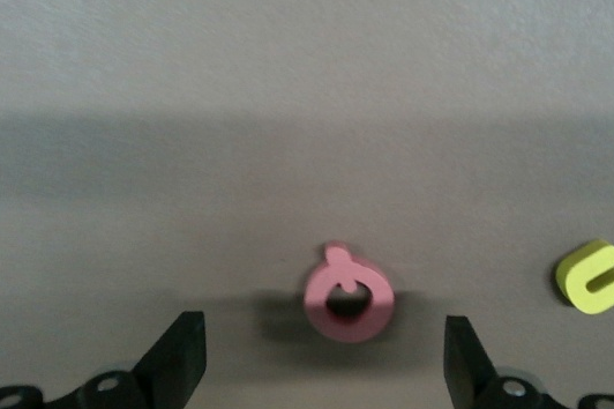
### With the origin at the yellow letter at <597, 277> and x increasing to the left in the image, is the pink letter at <346, 296>'s x coordinate positive or negative?
Positive

### If the photo were rotated 90 degrees clockwise, would the pink letter at <346, 296> appear below or above the yellow letter at <597, 277>?
Above

